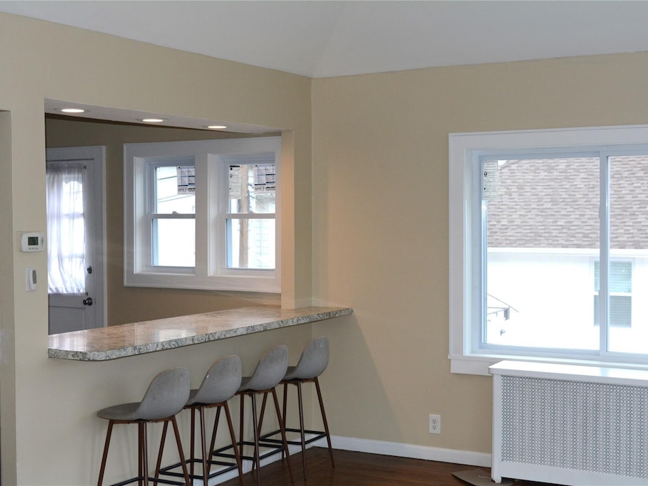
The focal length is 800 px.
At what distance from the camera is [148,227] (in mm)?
6353

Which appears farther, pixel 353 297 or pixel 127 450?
pixel 353 297

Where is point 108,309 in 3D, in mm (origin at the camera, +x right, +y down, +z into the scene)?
(-1733, 532, 6431)

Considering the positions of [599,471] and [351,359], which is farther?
[351,359]

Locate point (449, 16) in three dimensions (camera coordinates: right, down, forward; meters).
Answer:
(0.75, -1.36, 4.79)

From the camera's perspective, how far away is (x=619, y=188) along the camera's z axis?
15.8 ft

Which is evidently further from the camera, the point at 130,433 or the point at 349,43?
the point at 349,43

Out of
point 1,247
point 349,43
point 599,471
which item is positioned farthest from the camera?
point 349,43

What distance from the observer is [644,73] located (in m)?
4.60

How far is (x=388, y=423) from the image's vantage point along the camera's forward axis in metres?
5.44

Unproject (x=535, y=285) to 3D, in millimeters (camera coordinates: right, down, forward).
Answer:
(1350, 273, 5085)

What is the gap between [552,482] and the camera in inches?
181

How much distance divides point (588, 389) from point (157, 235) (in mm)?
3501

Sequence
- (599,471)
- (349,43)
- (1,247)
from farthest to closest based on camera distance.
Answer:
(349,43) → (599,471) → (1,247)

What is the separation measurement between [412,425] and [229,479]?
4.19 ft

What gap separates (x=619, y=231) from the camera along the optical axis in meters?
4.83

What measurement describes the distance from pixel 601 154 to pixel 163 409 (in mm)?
2971

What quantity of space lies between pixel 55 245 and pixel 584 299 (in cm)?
419

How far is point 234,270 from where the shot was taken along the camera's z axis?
5995 mm

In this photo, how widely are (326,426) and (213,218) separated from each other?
184 centimetres

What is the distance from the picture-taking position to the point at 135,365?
14.3 ft

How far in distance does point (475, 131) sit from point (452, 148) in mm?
184

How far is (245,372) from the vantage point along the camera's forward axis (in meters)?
5.13
